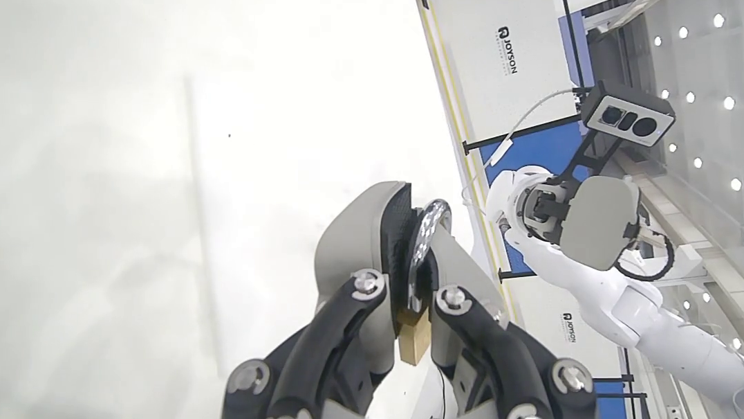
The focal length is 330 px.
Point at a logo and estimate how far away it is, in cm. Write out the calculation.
Pixel: (505, 48)
Edge pixels: (501, 27), (511, 74)
Size in the image = √((511 − 501)² + (74 − 27)²) = 48 px
Real size ≈ 39.3 cm
Distance from the camera = focal length × real size ÷ size in the image = 330 × 39.3 ÷ 48 = 270.2 cm
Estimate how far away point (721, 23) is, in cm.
552.4
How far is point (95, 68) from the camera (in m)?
0.160
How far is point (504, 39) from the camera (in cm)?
281.2
